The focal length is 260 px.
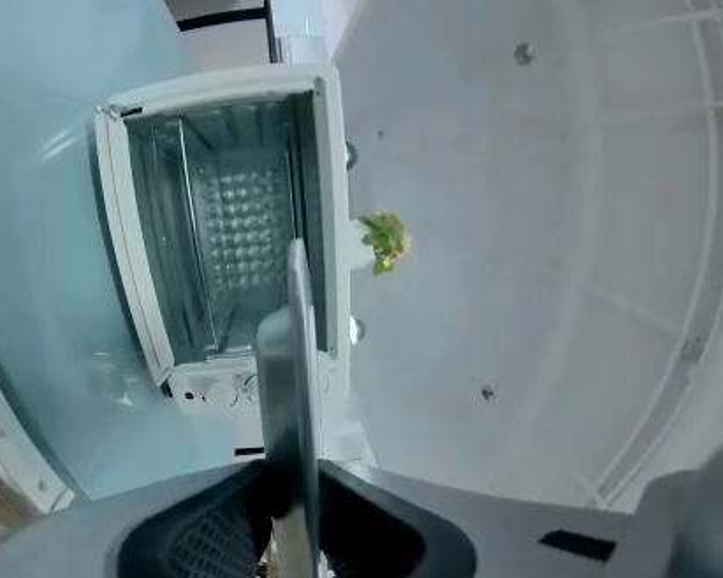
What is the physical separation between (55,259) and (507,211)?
3.505 m

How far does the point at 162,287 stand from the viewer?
298 millimetres

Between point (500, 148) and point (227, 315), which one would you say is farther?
point (500, 148)

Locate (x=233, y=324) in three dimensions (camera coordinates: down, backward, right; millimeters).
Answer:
(58, -414, -219)

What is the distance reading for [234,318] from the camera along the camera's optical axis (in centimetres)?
44.0

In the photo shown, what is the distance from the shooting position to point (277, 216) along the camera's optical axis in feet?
1.622

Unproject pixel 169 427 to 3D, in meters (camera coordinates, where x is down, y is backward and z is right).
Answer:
(0.204, -0.286, -0.275)

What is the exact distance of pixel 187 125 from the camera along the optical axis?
264mm

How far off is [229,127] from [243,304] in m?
0.341

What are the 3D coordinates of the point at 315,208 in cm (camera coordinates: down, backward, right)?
(-9.9, -31.6, -5.2)

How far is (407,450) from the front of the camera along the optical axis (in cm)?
347.8

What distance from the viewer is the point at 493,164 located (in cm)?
298.8

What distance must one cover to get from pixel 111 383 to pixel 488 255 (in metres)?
3.610

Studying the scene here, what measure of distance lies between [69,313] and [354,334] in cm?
488.4

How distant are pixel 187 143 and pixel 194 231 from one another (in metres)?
0.164

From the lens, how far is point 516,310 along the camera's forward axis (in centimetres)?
295.8

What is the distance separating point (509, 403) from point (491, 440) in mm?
597

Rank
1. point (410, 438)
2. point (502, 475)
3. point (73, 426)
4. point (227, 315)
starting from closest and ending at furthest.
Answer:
point (73, 426)
point (227, 315)
point (502, 475)
point (410, 438)

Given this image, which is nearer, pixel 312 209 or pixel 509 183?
pixel 312 209

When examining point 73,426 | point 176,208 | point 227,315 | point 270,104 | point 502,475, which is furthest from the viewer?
point 502,475

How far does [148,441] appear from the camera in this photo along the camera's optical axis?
0.223 m

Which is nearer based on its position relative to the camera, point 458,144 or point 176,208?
point 176,208

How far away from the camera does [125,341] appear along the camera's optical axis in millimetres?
218
